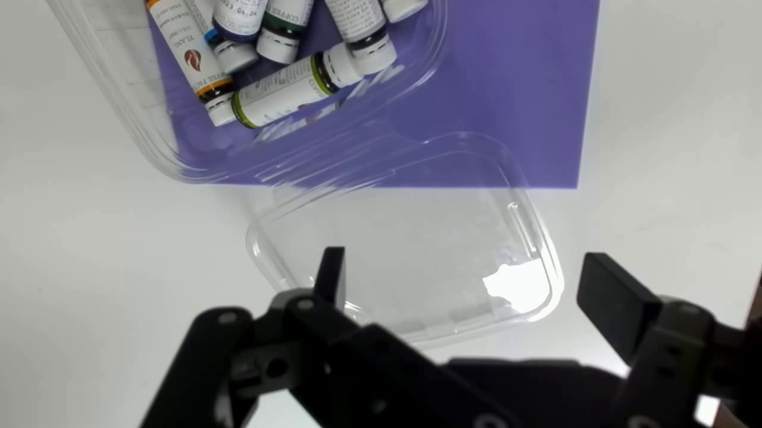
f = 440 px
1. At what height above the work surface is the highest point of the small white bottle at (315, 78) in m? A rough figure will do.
0.03m
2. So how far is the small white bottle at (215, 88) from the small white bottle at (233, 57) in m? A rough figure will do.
0.02m
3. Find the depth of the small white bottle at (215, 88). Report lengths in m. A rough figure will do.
0.26m
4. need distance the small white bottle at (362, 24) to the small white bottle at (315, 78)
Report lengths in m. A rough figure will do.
0.04m
